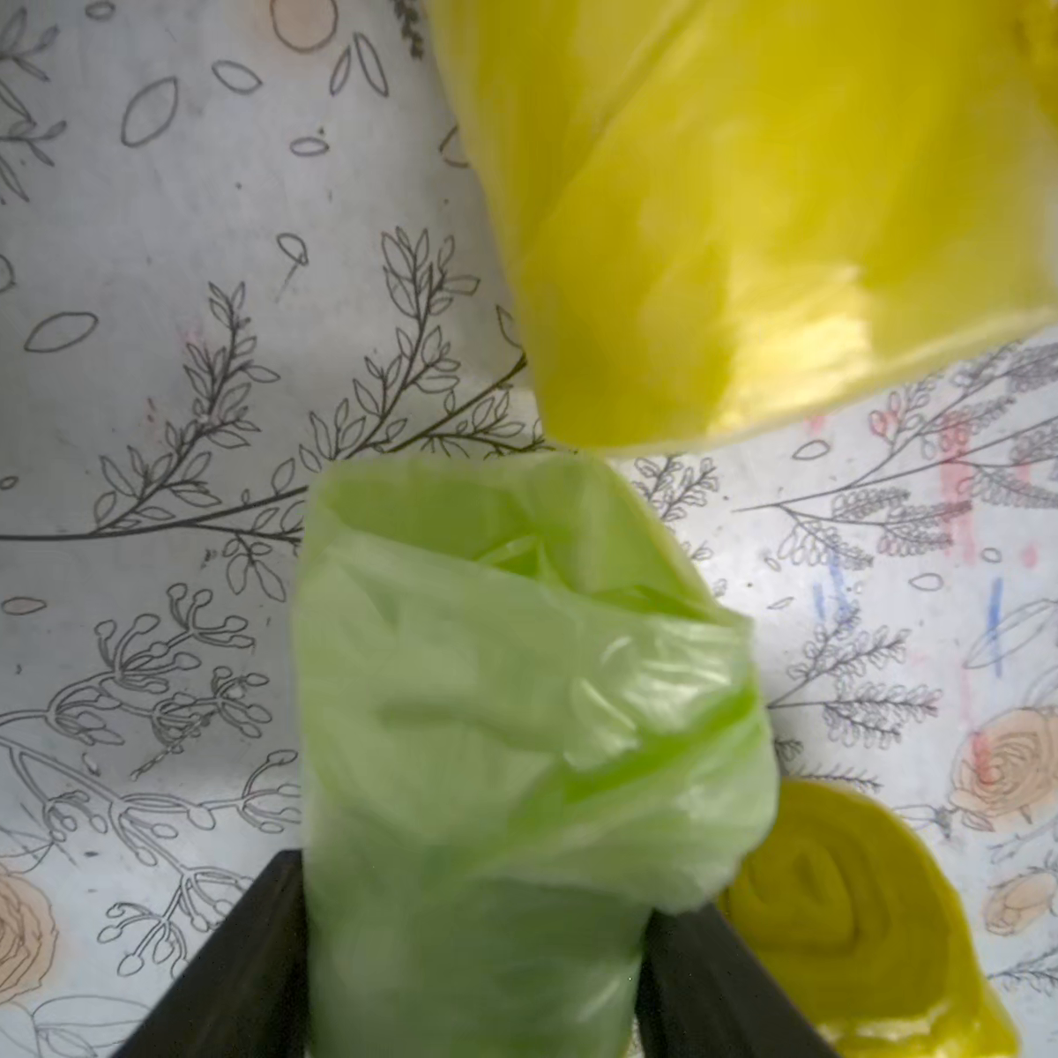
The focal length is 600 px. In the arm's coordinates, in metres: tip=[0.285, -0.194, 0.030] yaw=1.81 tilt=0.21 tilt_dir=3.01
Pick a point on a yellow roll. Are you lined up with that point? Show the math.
Yellow roll: pixel (841, 905)
Spot straight below the gripper: (461, 869)
Gap right in the picture ≈ 0.057 m
Gap up in the picture ≈ -0.002 m
Picture right, in the arm's axes = (cos(yaw), sin(yaw)) = (cos(1.81), sin(1.81)) = (-0.237, 0.972)
Picture up, in the arm's axes = (-sin(yaw), cos(yaw)) = (-0.972, -0.237)
Move = gap right * picture right + gap up * picture up = 0.057 * (-0.237, 0.972) + (-0.002) * (-0.972, -0.237) = (-0.012, 0.056) m
New position = tip + move = (0.285, -0.194) + (-0.012, 0.056) = (0.273, -0.138) m
Distance to move = sqrt((-0.012)^2 + 0.056^2) = 0.057 m
Lined up (within 0.02 m)? 0.057 >= 0.02, so no
